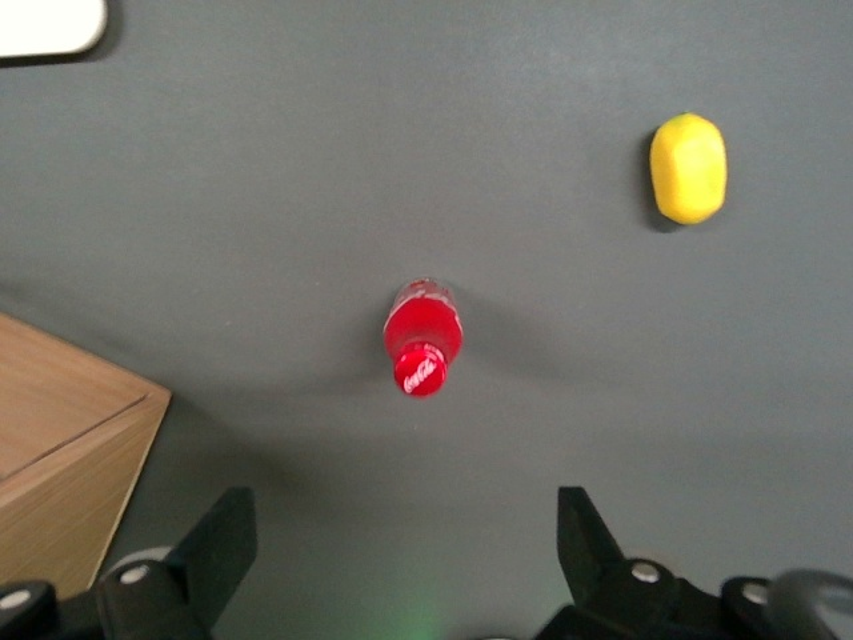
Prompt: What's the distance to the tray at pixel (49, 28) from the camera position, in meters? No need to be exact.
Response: Its depth is about 0.40 meters.

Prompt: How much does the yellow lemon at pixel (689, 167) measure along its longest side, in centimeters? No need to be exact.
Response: Roughly 8 centimeters at its longest.

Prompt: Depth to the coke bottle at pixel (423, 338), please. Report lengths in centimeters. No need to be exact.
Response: Its depth is about 29 centimeters.

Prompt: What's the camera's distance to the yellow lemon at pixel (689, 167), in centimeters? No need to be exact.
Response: Maybe 38 centimeters.

